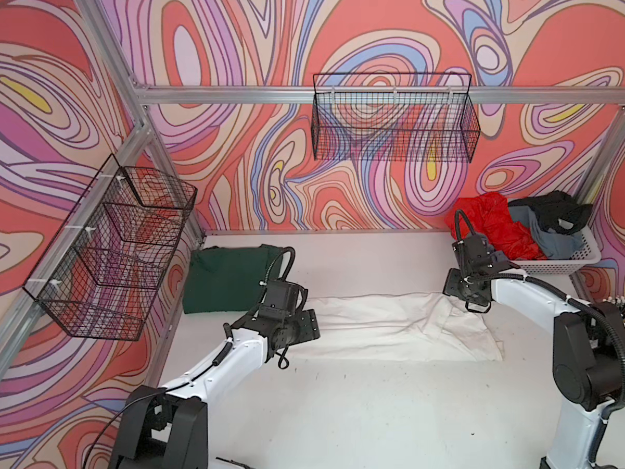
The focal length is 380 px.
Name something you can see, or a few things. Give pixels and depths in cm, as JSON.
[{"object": "black t-shirt", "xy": [559, 213], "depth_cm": 113.5}, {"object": "grey t-shirt", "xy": [553, 245], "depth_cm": 107.6}, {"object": "folded green t-shirt", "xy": [212, 283], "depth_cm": 108.7}]
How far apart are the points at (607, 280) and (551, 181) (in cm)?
33.2
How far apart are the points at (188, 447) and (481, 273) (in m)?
0.556
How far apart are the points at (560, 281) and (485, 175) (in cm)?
38.2
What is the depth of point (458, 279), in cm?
91.2
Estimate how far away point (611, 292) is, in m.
1.045
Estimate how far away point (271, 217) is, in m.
1.242
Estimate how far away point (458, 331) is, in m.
0.993
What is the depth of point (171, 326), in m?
1.075
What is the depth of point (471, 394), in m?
0.909
